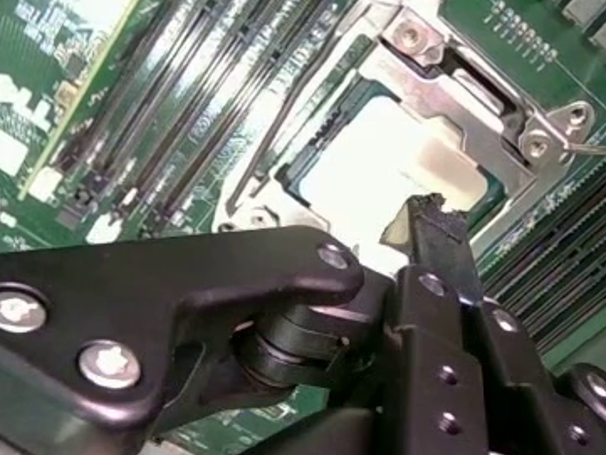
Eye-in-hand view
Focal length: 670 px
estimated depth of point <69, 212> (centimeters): 19.2
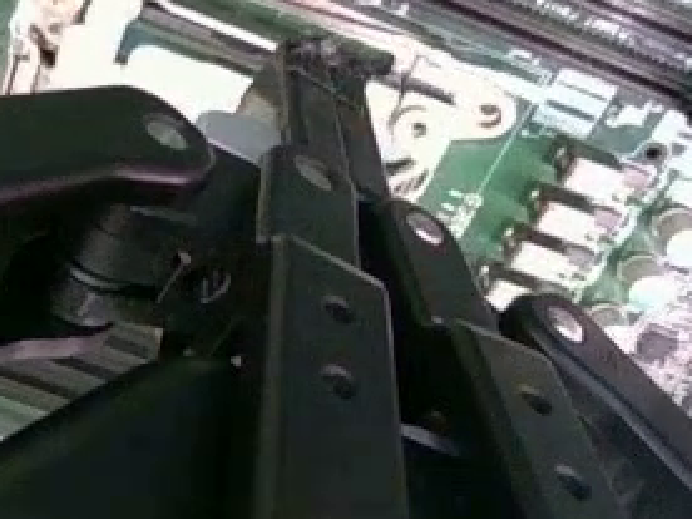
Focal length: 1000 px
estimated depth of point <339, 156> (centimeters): 13.9
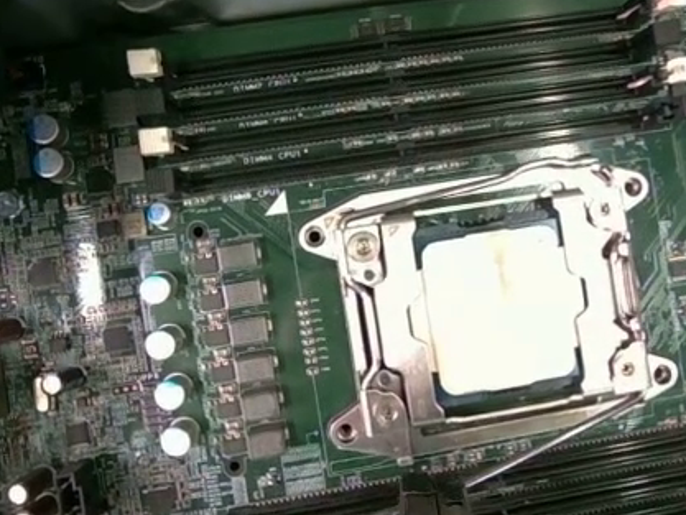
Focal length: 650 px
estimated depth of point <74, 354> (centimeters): 18.5
